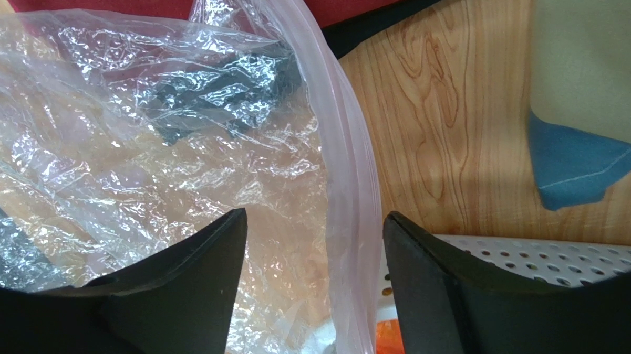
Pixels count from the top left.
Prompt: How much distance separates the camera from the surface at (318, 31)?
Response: 145 millimetres, roughly.

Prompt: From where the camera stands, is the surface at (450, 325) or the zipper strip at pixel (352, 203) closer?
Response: The surface at (450, 325) is nearer the lens.

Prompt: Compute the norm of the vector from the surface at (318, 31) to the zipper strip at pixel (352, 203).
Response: 77 millimetres or so.

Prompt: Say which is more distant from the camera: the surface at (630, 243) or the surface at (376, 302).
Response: Probably the surface at (630, 243).

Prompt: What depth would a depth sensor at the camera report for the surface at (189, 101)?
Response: Looks like 175 millimetres.

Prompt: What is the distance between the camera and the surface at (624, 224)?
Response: 219 millimetres from the camera.

